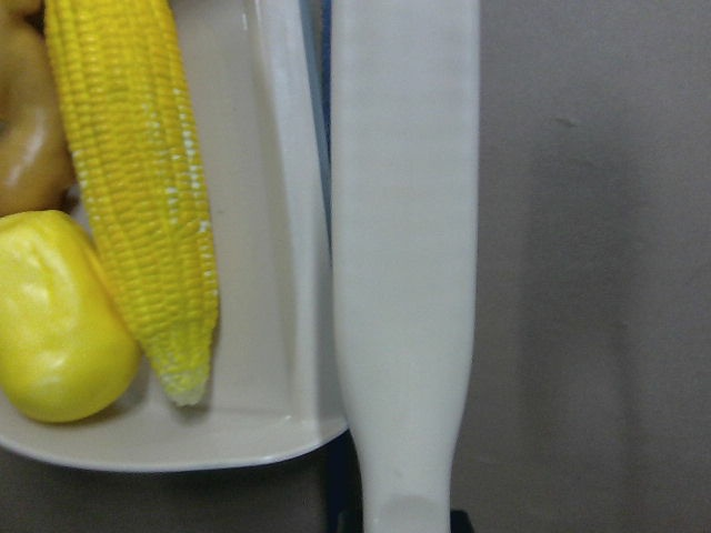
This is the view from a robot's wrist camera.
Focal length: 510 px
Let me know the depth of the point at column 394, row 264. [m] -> 0.132 m
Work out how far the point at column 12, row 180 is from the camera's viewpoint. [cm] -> 23.1 cm
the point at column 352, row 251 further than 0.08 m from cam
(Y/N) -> Y
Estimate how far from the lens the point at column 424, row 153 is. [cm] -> 13.2 cm
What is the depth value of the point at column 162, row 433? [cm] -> 25.0 cm
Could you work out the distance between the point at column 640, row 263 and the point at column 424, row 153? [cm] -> 14.0 cm
